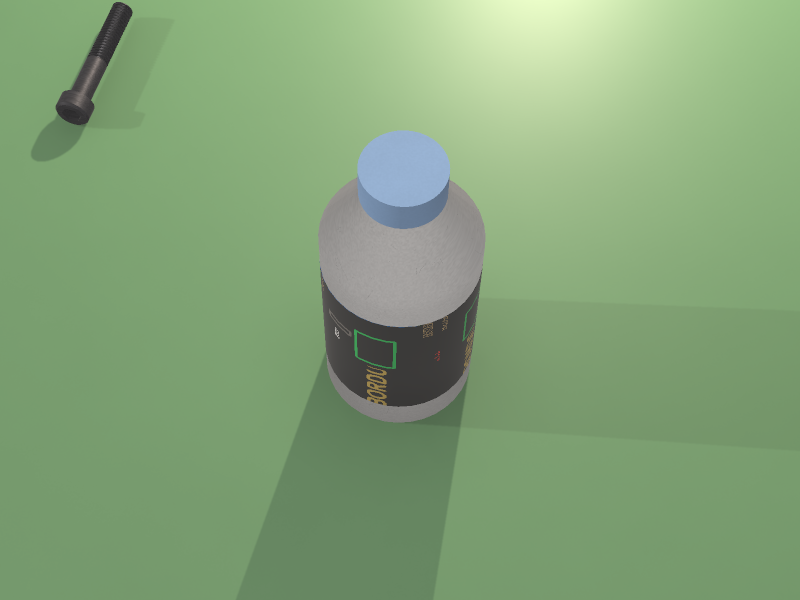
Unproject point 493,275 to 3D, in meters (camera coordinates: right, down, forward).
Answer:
(0.039, -0.010, 0.586)

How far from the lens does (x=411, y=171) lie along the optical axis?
1.476 feet

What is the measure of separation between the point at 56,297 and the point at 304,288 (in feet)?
0.34

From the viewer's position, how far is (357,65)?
0.64 m

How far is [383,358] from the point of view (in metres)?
0.51

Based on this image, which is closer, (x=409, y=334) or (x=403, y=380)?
(x=409, y=334)

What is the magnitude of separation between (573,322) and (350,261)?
139 millimetres

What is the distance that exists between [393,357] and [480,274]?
0.144ft

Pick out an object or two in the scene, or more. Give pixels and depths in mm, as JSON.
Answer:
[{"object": "bottle", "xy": [400, 280], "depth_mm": 466}]

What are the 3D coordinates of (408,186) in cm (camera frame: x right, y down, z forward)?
(0.3, -3.6, 44.7)

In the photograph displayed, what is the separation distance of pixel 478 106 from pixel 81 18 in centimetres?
19.0

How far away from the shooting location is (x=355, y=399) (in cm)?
54.7

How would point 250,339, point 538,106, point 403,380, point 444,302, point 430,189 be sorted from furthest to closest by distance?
point 538,106 > point 250,339 > point 403,380 > point 444,302 > point 430,189

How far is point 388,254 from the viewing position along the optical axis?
462 millimetres

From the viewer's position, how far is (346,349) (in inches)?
20.25

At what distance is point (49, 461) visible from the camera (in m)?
0.54

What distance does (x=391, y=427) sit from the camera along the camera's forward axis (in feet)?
1.81

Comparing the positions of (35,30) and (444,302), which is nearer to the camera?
(444,302)
